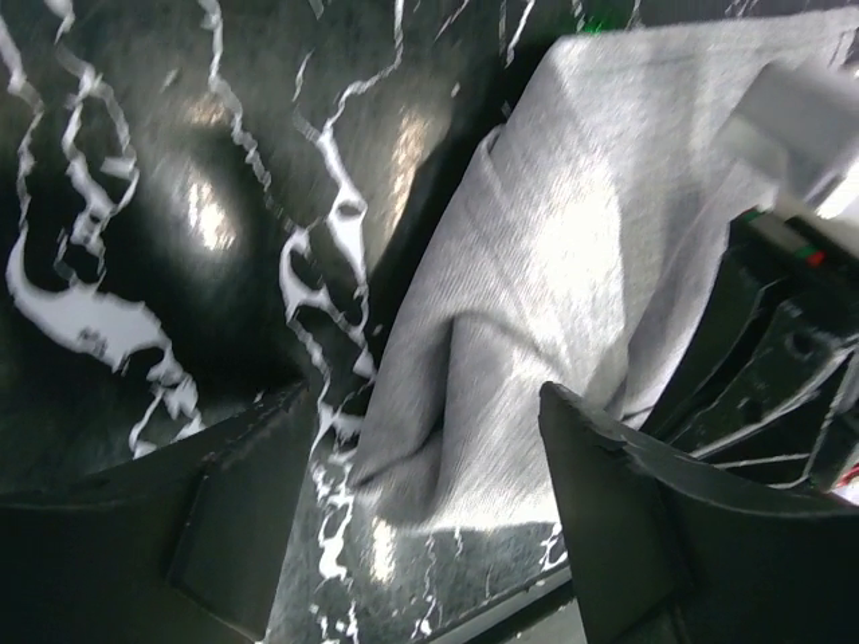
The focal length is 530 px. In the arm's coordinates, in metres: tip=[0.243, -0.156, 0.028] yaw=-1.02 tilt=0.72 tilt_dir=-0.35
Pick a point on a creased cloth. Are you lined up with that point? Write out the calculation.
Creased cloth: at (571, 260)
Going straight down, the gripper lands at: (397, 372)
Offset right in the picture ≈ 0.059 m
Offset up in the picture ≈ 0.029 m
Picture right, in the arm's axes = (cos(yaw), sin(yaw)) = (cos(-1.02), sin(-1.02)) = (0.523, -0.852)
Picture up, in the arm's axes = (-sin(yaw), cos(yaw)) = (0.852, 0.523)
Move = offset right × picture right + offset up × picture up = 0.059 × (0.523, -0.852) + 0.029 × (0.852, 0.523) = (0.056, -0.035) m
Target = tip + move = (0.243, -0.156) + (0.056, -0.035) = (0.299, -0.191) m
Length of the move = √(0.056² + (-0.035)²) = 0.066 m
Lined up (within 0.02 m)? 0.066 ≥ 0.02, so no
